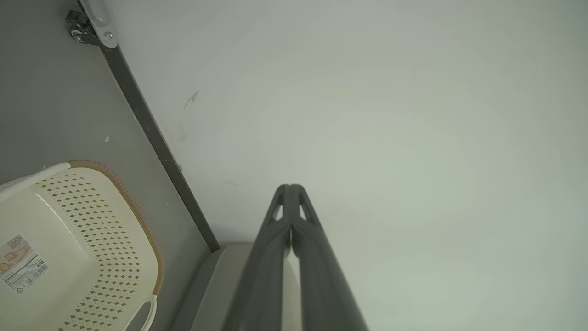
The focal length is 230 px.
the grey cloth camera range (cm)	Not found
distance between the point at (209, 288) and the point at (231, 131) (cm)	42.2
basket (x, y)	(77, 248)
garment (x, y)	Can't see any garment
